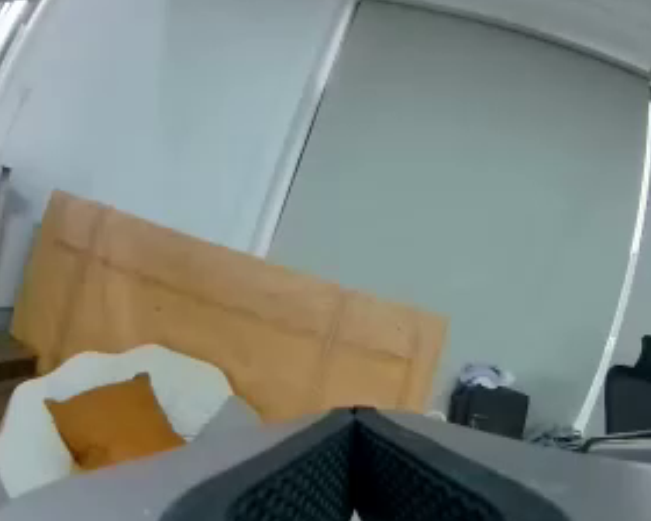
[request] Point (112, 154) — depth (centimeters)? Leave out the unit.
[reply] 162.5
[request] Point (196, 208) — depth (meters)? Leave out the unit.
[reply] 1.513
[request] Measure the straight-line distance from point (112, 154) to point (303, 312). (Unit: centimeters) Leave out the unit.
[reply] 128.9
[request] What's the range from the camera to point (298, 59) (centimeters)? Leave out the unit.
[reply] 148.2
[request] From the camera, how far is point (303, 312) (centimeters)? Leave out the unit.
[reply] 134.0
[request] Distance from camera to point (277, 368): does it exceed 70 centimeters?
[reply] Yes
